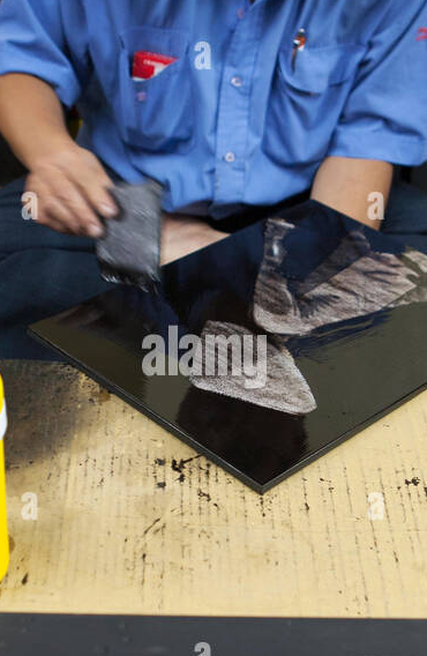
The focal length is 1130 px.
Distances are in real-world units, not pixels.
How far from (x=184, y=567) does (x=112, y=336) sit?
14.5 inches

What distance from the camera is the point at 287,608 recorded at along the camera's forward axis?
1044 millimetres

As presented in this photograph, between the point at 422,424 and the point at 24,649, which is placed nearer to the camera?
the point at 24,649

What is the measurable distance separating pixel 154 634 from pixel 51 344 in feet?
1.52

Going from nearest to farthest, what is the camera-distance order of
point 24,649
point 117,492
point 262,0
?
point 24,649
point 117,492
point 262,0

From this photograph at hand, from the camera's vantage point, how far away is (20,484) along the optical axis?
46.5 inches

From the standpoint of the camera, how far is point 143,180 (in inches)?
75.7

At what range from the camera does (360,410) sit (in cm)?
128

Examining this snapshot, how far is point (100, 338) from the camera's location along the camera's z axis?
1357 mm

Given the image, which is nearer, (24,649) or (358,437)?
(24,649)

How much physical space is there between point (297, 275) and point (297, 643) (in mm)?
612

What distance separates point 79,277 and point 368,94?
0.57 metres

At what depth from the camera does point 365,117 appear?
1.91 meters

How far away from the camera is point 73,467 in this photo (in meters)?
1.21

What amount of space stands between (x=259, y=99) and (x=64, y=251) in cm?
40

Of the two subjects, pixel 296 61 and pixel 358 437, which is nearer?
pixel 358 437

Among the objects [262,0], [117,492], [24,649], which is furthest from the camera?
[262,0]

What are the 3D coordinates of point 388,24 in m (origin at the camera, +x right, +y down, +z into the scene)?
(0.28, -0.49, 1.89)

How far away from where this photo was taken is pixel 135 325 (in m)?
1.38

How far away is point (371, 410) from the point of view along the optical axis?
4.19ft

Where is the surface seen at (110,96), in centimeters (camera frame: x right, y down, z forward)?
(-17, -39, 193)

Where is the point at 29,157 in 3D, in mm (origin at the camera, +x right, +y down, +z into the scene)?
(-280, -257, 1744)

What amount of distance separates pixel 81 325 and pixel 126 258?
0.12 metres
